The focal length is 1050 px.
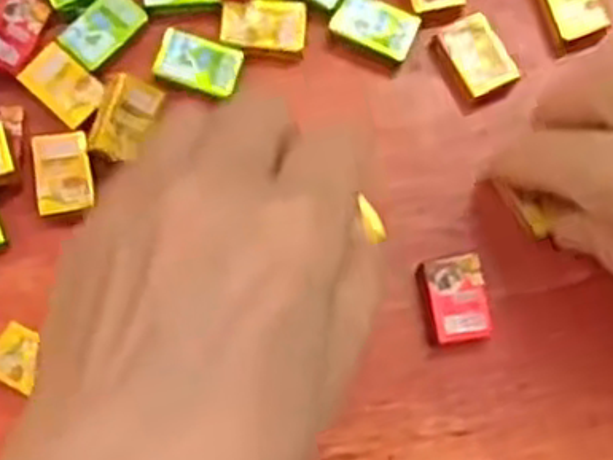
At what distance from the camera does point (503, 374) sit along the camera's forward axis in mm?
312

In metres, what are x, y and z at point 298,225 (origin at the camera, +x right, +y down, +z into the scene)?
(-0.002, -0.001, 0.226)

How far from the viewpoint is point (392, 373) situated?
1.017 feet

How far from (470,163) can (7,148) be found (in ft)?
0.465

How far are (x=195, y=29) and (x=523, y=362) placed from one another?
14.1 cm

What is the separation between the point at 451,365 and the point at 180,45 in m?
0.127

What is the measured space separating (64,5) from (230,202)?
0.128 meters

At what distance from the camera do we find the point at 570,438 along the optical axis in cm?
30.9

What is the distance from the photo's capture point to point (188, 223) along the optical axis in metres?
0.229

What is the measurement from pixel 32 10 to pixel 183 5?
0.047 meters

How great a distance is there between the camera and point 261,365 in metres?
0.222

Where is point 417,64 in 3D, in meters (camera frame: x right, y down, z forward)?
(0.035, -0.052, 0.330)

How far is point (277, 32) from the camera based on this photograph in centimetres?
32.5

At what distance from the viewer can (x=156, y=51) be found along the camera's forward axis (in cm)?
32.1

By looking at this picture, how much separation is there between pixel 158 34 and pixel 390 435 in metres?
0.141

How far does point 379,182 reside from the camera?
32.2 cm

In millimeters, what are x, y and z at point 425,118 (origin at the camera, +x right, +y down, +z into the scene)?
(37, -35, 329)

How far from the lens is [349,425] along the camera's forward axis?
306 millimetres
